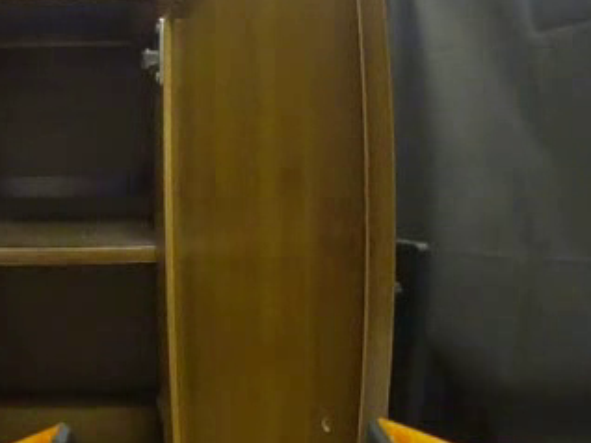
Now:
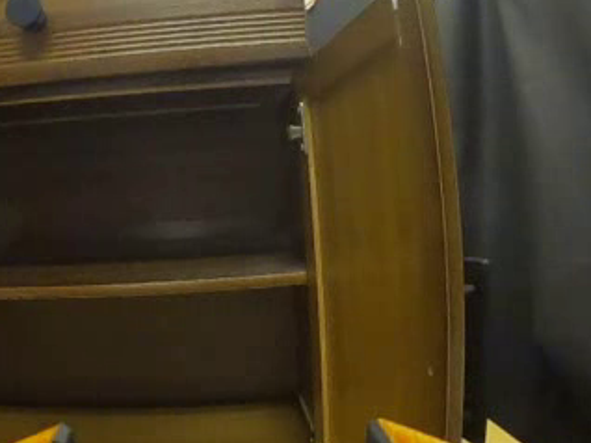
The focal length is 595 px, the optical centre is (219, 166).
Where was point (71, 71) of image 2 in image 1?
out of view
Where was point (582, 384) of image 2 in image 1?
[482, 391]
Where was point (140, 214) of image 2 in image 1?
out of view
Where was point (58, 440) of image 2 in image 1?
on the gripper
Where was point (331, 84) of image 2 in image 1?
out of view
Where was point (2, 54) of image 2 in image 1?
out of view
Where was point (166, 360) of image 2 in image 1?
out of view
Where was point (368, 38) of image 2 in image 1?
out of view
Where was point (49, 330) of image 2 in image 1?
out of view
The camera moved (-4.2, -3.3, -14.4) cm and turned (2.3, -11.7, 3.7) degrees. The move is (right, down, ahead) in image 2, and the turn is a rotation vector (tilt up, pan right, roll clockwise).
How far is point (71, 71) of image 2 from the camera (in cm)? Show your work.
Match in image 1: out of view, so can't triangulate
Depth ≈ 57.8 cm
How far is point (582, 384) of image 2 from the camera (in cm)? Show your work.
Match in image 1: (482, 391)
Lens distortion: too large to triangulate
Depth ≈ 81.2 cm
